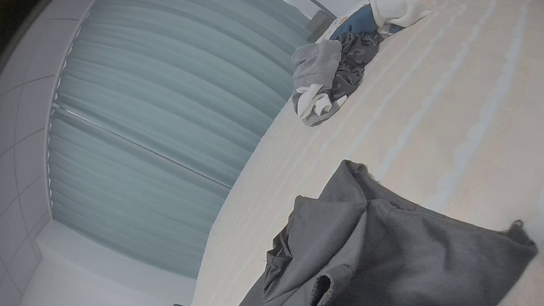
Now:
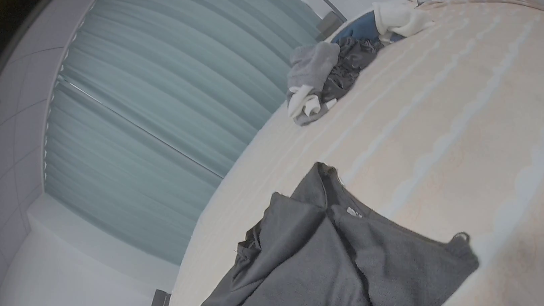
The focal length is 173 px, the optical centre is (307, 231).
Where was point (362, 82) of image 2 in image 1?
[371, 76]
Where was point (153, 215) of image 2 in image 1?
[164, 231]
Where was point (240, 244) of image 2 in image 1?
[269, 252]
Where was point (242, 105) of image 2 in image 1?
[242, 114]
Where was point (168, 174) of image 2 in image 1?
[175, 190]
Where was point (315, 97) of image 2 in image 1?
[325, 95]
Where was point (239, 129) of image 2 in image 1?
[241, 137]
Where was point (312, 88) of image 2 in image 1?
[321, 86]
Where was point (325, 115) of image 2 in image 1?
[337, 113]
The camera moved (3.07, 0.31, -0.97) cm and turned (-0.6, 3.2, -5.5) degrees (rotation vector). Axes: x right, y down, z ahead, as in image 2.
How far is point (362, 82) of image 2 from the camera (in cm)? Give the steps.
Match in image 1: (371, 76)
Lens distortion: too large to triangulate
Depth: about 28.3 cm
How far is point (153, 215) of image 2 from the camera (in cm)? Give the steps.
Match in image 1: (164, 231)
Lens distortion: too large to triangulate
Depth: about 165.0 cm
